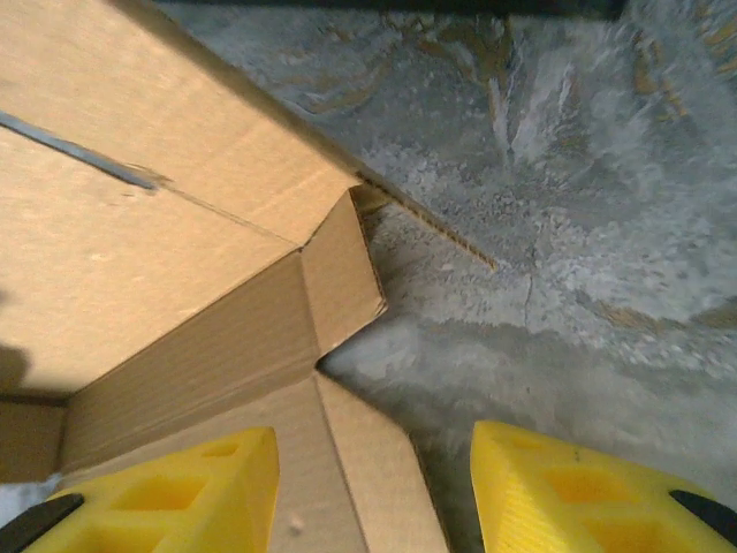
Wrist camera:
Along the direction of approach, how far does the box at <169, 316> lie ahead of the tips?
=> 8.4 cm along the approach axis.
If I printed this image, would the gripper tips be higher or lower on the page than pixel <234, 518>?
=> In the image, the gripper tips appear higher than pixel <234, 518>.
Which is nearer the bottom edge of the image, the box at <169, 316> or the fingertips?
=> The fingertips are nearer the bottom of the image than the box at <169, 316>.
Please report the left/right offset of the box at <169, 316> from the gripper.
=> 7.9 cm to the left.
